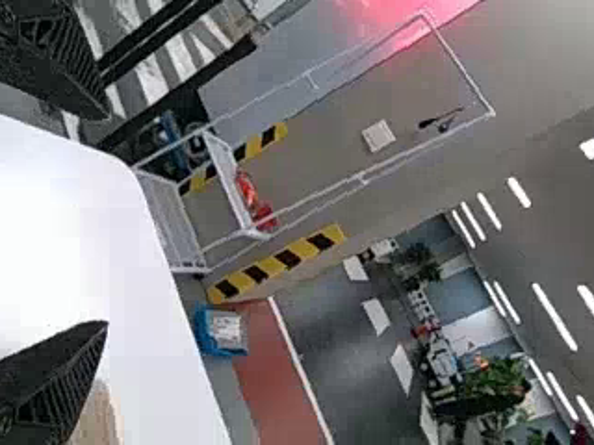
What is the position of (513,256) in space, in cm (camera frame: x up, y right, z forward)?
(-67.2, 419.8, 816.6)

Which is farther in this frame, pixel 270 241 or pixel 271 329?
pixel 271 329

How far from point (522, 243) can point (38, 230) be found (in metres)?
7.92

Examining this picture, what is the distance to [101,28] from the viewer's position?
100.96 inches

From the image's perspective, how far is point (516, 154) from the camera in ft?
6.28

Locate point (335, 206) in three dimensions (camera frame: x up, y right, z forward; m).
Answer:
(0.076, 0.178, 1.962)

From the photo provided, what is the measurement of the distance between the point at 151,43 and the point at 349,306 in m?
4.35

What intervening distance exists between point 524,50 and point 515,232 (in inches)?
240.20

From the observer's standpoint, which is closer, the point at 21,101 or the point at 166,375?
the point at 166,375

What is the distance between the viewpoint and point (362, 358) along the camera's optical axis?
15.470 feet

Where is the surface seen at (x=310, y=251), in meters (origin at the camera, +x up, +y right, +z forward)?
(-0.143, 0.064, 2.009)

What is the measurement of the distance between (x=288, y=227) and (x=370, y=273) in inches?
285.32

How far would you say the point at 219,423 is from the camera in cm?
41.0

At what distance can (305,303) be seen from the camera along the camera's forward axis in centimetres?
378.0

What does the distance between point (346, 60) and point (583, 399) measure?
31.500 feet

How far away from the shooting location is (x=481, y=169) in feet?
6.20

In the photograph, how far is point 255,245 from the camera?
203.8cm

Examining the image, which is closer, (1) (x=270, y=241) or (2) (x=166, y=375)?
(2) (x=166, y=375)

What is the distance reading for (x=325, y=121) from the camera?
2.05 m

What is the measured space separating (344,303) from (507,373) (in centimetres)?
528.6

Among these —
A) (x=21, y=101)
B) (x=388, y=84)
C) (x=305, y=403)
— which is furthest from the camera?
(x=305, y=403)

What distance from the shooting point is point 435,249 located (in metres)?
14.72

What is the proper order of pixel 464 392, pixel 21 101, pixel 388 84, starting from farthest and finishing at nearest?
pixel 464 392, pixel 388 84, pixel 21 101
